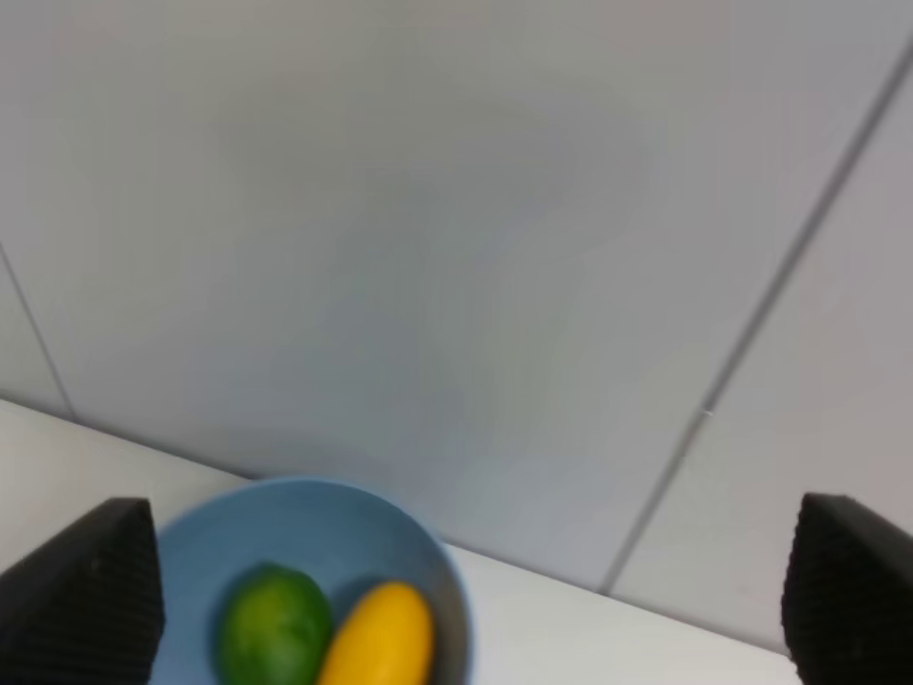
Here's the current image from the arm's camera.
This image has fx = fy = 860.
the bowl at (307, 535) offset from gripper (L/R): 9.0 cm to the left
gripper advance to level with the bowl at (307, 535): 33.0 cm
